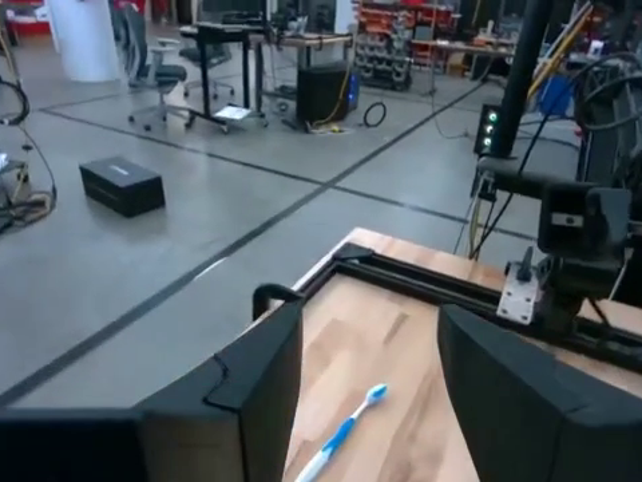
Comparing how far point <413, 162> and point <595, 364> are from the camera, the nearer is point <595, 364>.
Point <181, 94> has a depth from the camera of 4.7 metres.
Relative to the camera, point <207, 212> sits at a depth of 2.8 metres.
